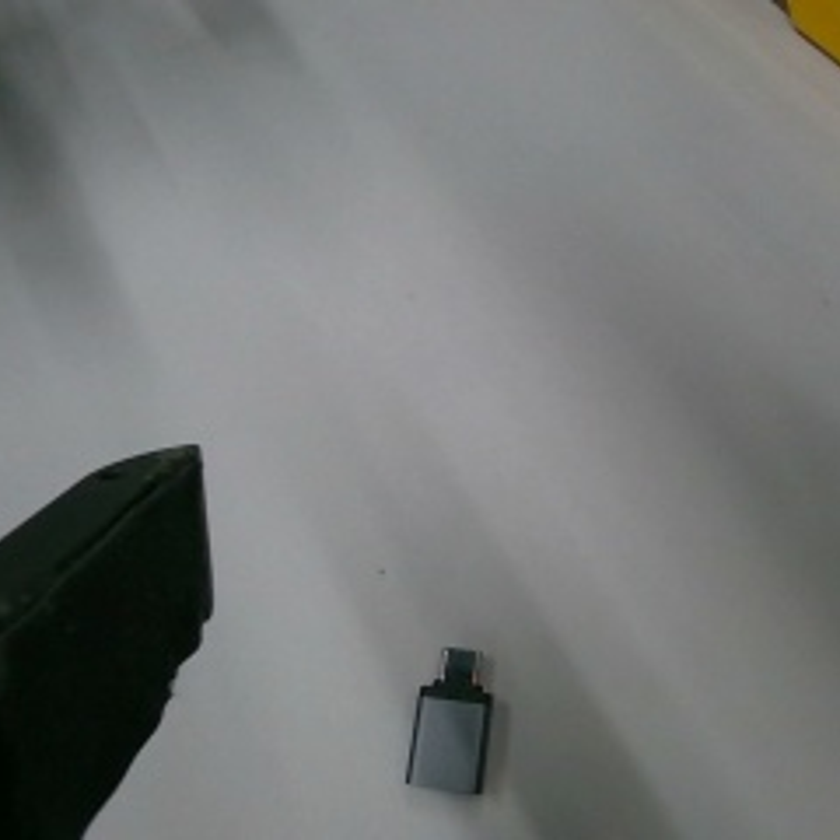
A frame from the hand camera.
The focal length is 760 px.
Prompt: What would the small dark adapter at pixel (453, 705) measure tip to tip?
A. 2.6 centimetres
B. 1.4 centimetres
Response: A. 2.6 centimetres

Prompt: What's the camera depth reading for the small dark adapter at pixel (453, 705)?
A. 8.3 centimetres
B. 26.1 centimetres
C. 14.7 centimetres
D. 46.5 centimetres
Response: C. 14.7 centimetres

Prompt: open gripper how much for the small dark adapter at pixel (453, 705) in cm?
Response: 1.4 centimetres

